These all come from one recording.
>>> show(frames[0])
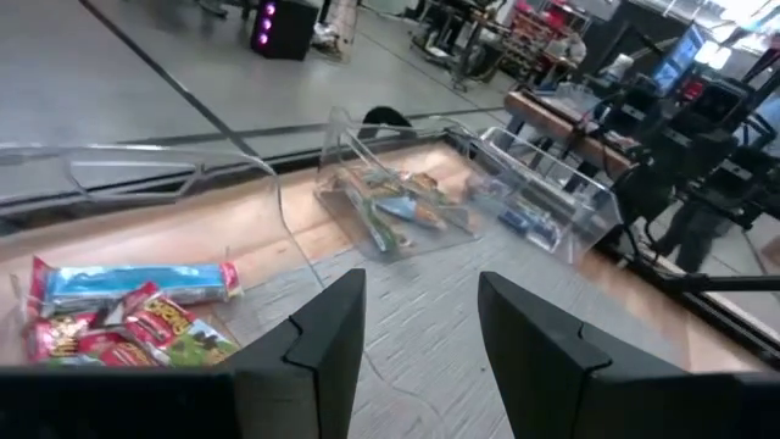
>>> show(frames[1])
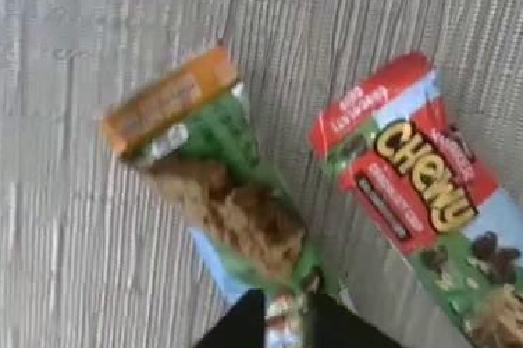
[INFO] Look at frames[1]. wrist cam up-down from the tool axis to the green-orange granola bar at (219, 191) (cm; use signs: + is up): 2.5
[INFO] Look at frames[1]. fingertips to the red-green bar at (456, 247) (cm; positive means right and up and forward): [4.7, 1.0, 2.0]
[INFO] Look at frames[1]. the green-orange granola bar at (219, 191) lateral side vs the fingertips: left
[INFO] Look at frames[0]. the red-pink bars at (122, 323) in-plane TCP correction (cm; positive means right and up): [-18.7, -9.4]
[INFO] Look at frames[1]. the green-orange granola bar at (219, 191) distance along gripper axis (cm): 2.2
